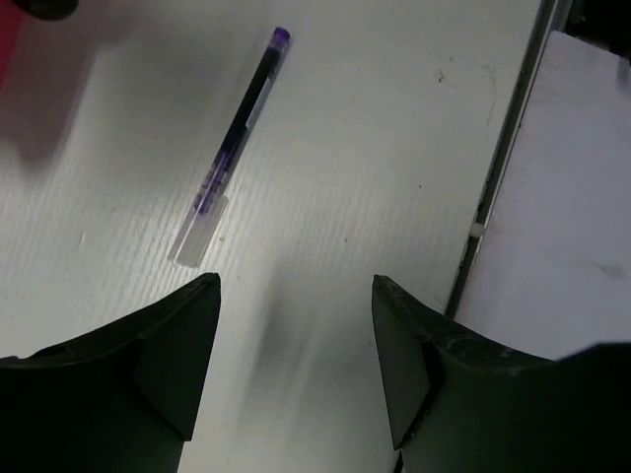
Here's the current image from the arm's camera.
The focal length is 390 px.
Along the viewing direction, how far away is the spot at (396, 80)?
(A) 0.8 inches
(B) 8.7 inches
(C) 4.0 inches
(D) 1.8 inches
(B)
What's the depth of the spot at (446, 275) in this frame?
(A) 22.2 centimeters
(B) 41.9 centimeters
(A)
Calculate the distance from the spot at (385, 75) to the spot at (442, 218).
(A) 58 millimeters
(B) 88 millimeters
(B)
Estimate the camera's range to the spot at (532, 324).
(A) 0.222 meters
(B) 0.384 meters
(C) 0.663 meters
(A)
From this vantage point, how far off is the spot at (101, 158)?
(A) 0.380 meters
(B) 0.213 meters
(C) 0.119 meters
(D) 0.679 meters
(B)
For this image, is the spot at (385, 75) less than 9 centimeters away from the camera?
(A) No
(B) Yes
(A)
